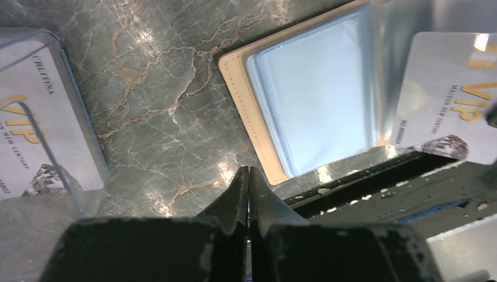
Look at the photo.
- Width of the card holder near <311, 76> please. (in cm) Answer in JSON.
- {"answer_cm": 6.8}
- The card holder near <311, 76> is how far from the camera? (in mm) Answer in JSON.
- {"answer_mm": 139}
